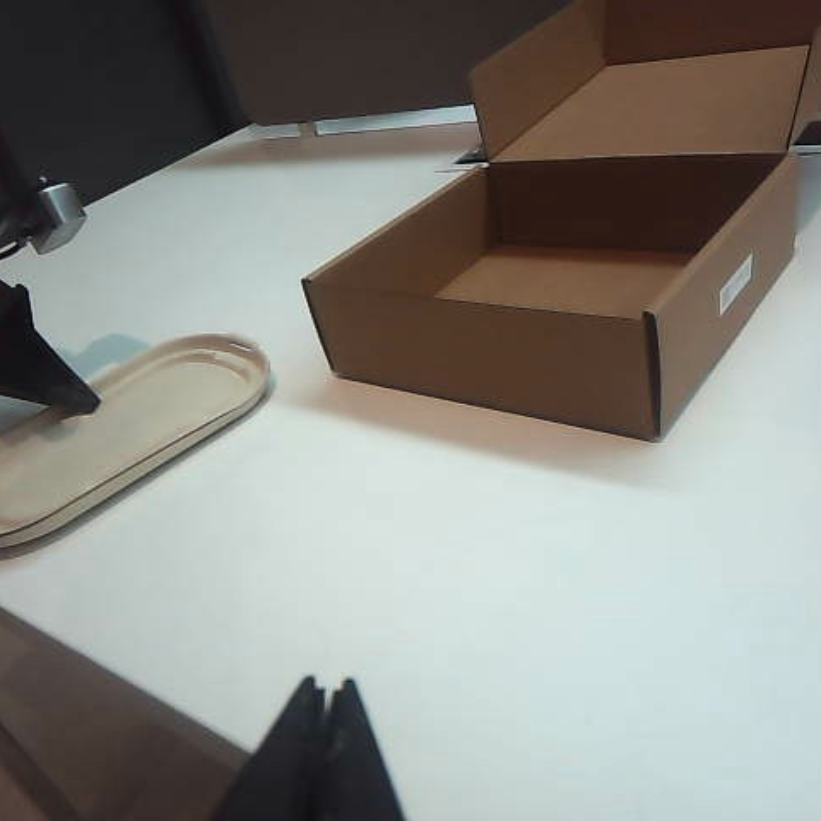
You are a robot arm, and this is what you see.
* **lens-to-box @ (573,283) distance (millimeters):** 478
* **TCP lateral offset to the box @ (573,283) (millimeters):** 106 to the right
